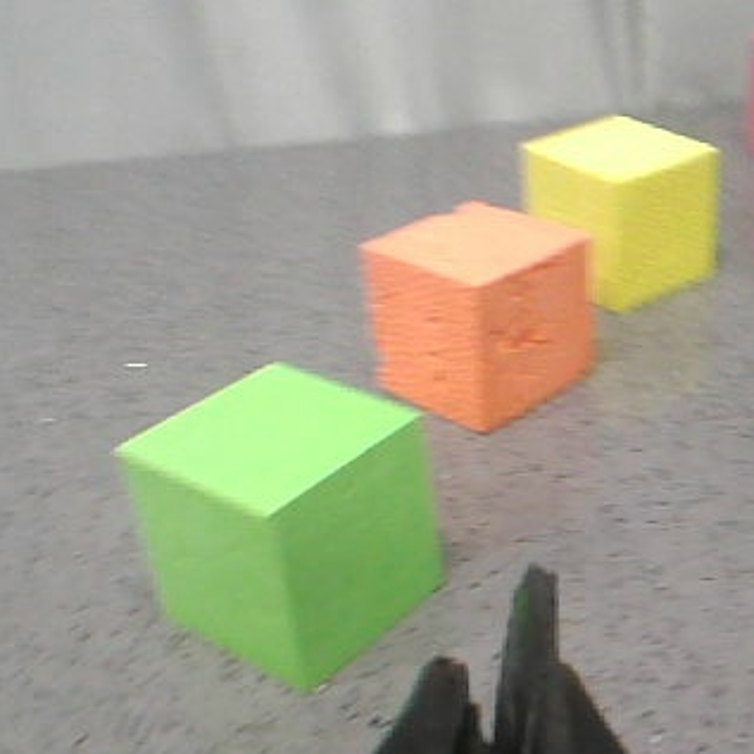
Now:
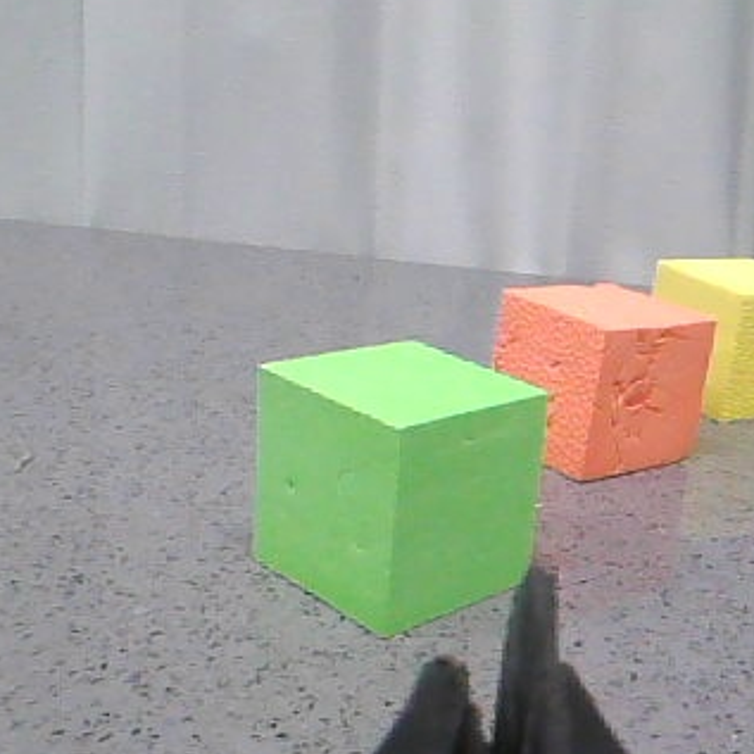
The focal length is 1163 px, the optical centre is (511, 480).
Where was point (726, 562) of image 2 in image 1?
[636, 509]
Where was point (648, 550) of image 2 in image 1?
[557, 511]
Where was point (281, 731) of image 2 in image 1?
out of view
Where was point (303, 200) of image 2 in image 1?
[148, 102]
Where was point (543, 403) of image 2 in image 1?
[416, 425]
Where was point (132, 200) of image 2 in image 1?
out of view
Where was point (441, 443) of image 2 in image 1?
[319, 508]
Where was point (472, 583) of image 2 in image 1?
[384, 611]
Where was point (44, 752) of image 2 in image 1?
out of view
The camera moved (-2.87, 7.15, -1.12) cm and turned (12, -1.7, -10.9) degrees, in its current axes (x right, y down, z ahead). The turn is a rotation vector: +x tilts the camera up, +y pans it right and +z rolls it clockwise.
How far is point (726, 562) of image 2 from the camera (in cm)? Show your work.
Same point in image 1: (636, 509)
Lens distortion: small
Without the rotation = (636, 509) rotated by (-12, 1.7, 10.9) degrees = (644, 784)
Shift in y = 784 - 562 = 222 px
Pixels from centre = 784 - 480 = 304 px
Depth = (focal length · move down - pixels from centre · move ahead) / shift = (1163 · 7.15 - 304 · (-1.12)) / 222 = (8315.45 - (-340.48)) / 222 = 8655.93 / 222 = 39.0 cm
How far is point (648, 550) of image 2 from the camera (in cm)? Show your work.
Same point in image 1: (557, 511)
Lens distortion: small
Without the rotation = (557, 511) rotated by (-12, 1.7, 10.9) degrees = (563, 770)
Shift in y = 770 - 550 = 220 px
Pixels from centre = 770 - 480 = 290 px
Depth = (focal length · move down - pixels from centre · move ahead) / shift = (1163 · 7.15 - 290 · (-1.12)) / 220 = (8315.45 - (-324.8)) / 220 = 8640.25 / 220 = 39.3 cm
